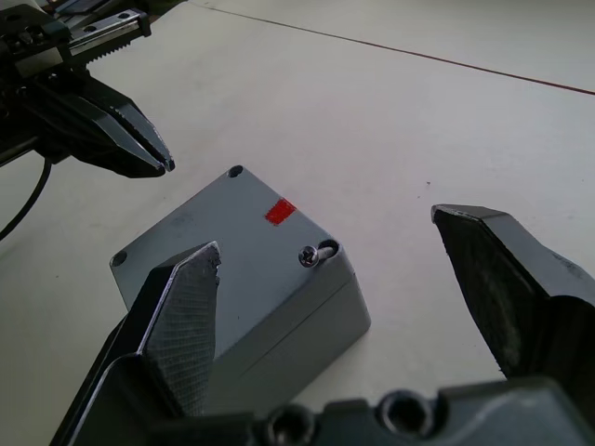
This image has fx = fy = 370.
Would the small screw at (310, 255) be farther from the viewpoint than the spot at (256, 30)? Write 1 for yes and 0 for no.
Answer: 0
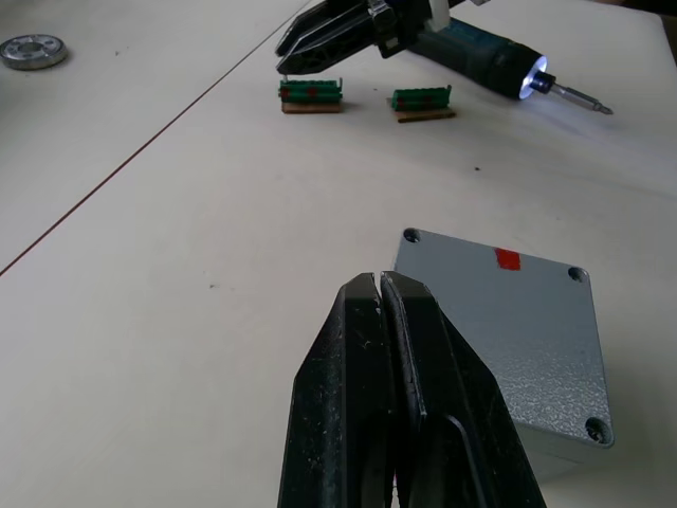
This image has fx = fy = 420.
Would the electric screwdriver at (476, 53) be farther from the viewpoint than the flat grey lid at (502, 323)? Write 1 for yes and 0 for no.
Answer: 1
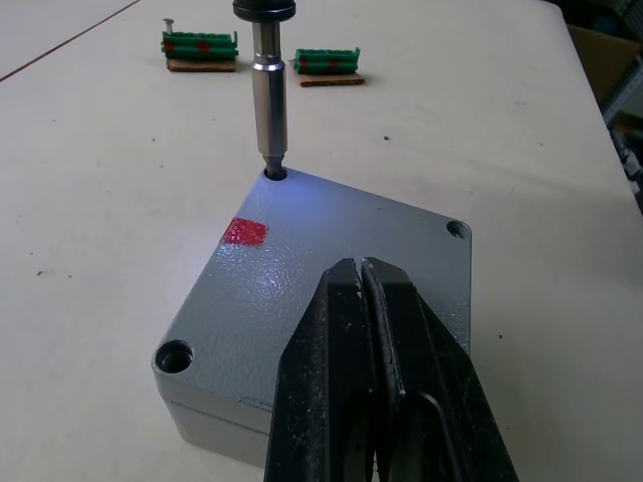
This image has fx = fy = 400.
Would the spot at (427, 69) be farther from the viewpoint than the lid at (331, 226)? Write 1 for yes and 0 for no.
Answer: 1
